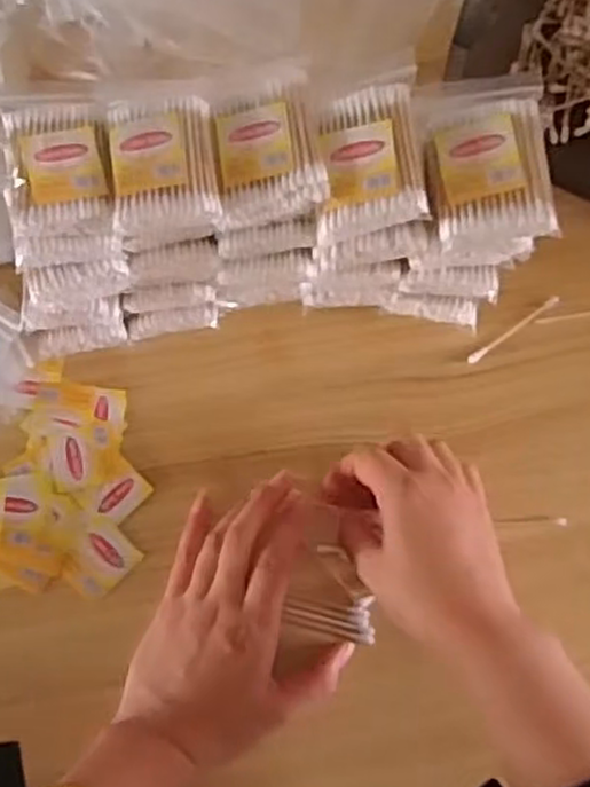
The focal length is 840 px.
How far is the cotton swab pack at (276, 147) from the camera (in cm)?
45.7
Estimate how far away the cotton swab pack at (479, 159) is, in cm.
44.9
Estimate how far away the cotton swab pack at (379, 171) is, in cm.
45.1
